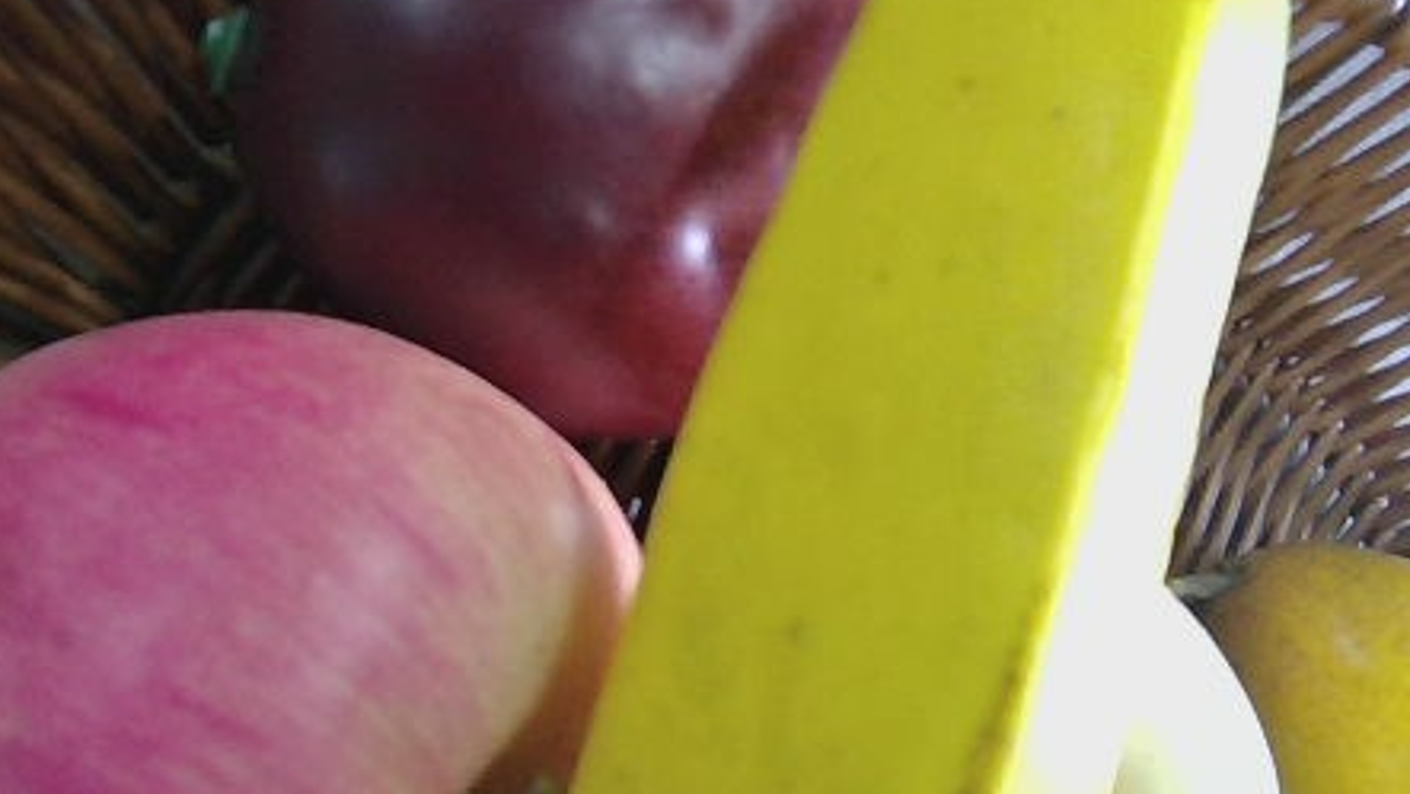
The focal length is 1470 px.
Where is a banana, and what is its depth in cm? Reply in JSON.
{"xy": [853, 763], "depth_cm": 8.6}
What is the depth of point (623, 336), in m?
0.147
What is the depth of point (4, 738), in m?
0.107
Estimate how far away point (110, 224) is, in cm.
16.8
